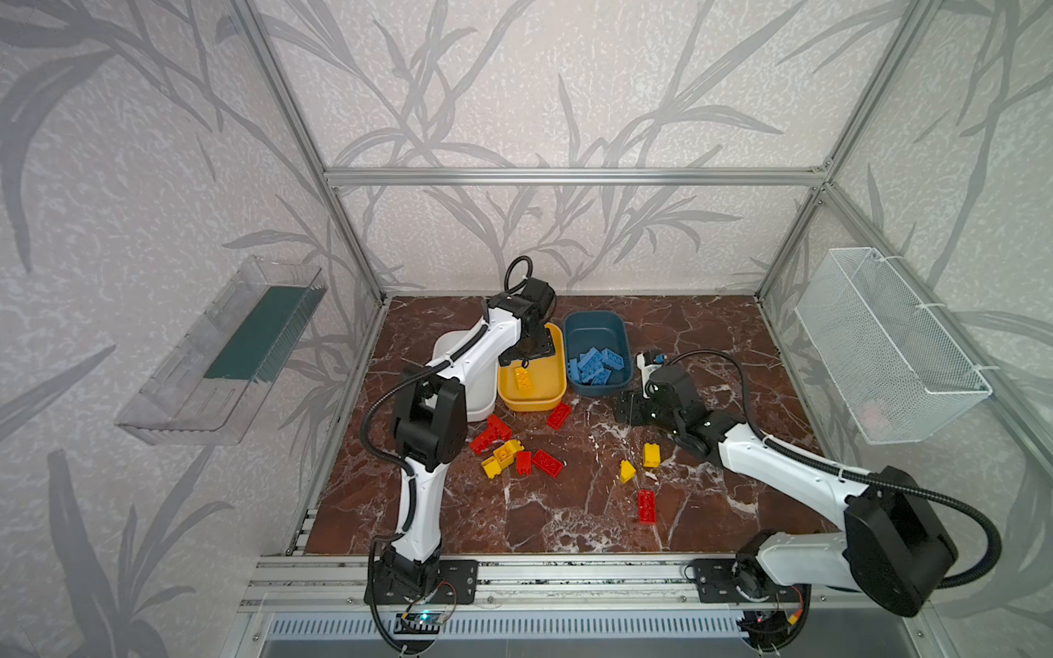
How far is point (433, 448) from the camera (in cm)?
54.5
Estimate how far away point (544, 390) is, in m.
0.986
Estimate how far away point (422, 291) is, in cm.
126.9
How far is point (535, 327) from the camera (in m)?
0.743
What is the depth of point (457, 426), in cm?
54.6
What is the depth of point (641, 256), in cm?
117.6
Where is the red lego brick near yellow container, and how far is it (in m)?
(562, 410), 0.961 m
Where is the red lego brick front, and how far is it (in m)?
(645, 496), 0.836 m
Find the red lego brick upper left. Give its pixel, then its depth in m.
(497, 430), 0.919 m
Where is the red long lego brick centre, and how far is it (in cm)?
(542, 459), 88.9 cm
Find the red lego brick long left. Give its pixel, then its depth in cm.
(481, 443), 90.3 cm
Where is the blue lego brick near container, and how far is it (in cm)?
(607, 356), 101.6 cm
